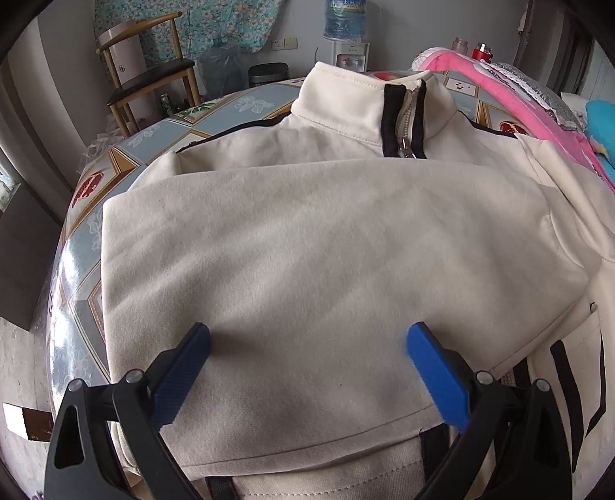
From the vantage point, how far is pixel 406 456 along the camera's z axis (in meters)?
0.076

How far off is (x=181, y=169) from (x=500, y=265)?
24.3 centimetres

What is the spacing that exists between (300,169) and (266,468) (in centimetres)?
17.5

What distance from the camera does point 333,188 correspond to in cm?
15.9

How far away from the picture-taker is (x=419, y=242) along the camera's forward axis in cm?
13.6

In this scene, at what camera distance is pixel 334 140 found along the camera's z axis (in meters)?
0.193

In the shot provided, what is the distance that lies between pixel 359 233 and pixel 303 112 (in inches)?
5.40

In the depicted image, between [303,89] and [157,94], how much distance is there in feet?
5.218

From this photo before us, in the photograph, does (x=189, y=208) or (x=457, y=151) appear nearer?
(x=189, y=208)

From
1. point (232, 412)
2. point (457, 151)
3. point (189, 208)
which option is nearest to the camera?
point (232, 412)

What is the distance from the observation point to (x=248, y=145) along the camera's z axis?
186mm

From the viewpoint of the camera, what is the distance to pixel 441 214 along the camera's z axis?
0.149 m

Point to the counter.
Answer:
(88, 199)

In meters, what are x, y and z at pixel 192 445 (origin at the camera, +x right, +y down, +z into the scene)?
(-0.051, 0.085, 0.072)

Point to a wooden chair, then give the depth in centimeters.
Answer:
(147, 80), 65.9 centimeters

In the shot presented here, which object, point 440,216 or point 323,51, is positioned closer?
point 440,216

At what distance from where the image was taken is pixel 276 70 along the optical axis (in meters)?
1.128

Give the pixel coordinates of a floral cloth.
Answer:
(195,17)

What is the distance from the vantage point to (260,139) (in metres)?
0.189

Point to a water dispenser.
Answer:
[347,36]

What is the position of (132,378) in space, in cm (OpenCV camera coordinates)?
(-6.0, 4.3, 5.8)
